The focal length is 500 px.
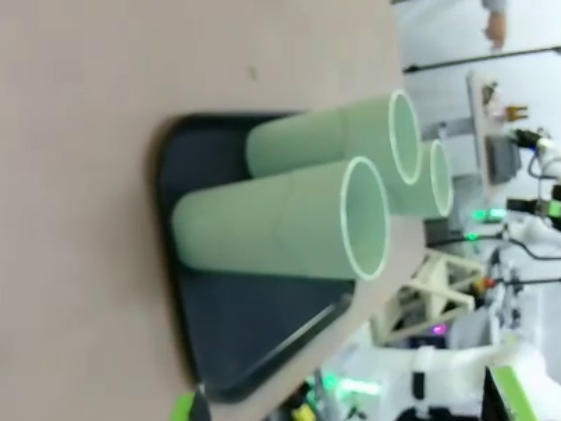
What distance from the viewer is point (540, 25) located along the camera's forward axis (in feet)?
8.331

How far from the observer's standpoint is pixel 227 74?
1.612 ft

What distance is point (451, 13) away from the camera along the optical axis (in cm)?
273.9

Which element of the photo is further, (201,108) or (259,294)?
(259,294)

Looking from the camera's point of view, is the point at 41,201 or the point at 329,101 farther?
the point at 329,101

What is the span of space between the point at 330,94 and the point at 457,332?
2575mm

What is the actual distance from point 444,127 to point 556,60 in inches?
41.47

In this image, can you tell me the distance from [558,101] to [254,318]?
2.798m

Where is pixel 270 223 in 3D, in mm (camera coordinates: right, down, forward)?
(-7, 9, 348)

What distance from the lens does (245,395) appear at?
0.452 m

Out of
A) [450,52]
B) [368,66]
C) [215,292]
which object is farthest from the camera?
[450,52]

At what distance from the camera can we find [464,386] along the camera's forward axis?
2.781 ft

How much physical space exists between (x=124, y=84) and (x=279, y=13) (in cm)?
28.1

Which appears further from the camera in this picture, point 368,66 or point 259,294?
point 368,66

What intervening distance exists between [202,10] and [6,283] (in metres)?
0.312

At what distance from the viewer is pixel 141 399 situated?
0.363 m

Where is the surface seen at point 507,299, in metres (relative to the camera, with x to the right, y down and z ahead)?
(1.239, 0.490, 2.569)

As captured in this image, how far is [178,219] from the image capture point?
0.403 metres

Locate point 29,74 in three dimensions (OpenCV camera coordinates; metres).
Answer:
(-0.167, -0.089, 0.301)

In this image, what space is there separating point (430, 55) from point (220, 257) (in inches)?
111.09

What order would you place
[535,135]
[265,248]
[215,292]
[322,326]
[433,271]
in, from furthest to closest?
[535,135] > [433,271] > [322,326] > [215,292] > [265,248]

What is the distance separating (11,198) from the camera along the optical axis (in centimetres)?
28.8

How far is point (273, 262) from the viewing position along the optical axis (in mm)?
359
